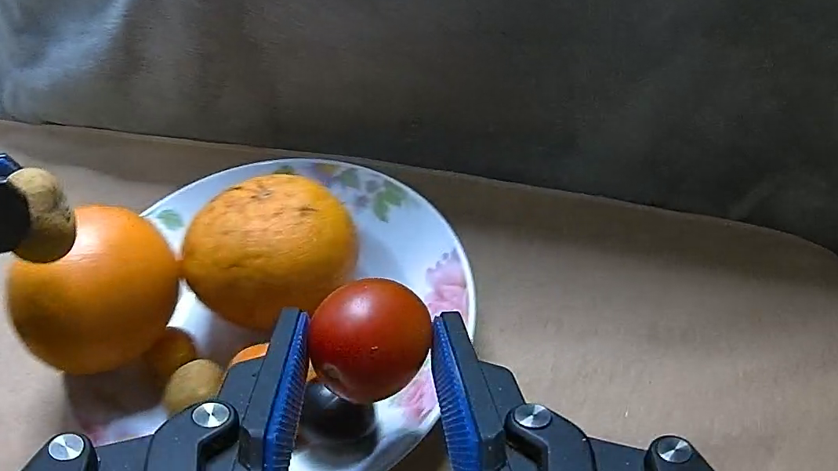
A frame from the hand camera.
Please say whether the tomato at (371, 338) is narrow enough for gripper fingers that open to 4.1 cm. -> yep
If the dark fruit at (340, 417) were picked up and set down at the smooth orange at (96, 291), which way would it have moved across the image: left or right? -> left
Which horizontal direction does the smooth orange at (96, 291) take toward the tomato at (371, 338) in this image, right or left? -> right
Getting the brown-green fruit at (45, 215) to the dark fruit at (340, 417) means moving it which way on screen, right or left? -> right
